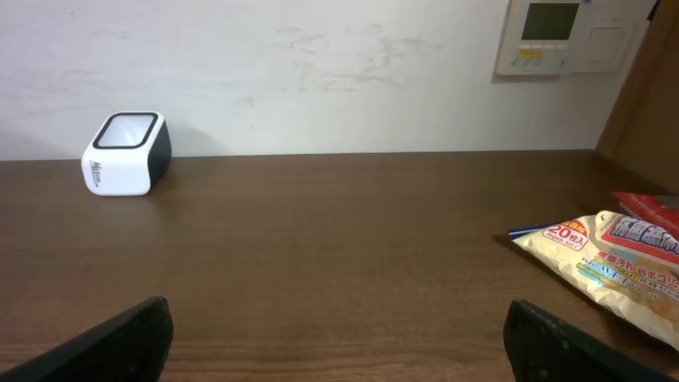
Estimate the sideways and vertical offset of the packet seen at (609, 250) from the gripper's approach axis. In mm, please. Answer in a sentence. Move the gripper 264 millimeters to the right and 120 millimeters down.
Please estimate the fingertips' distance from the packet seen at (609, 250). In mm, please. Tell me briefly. About 356 millimeters from the packet seen at (609, 250).
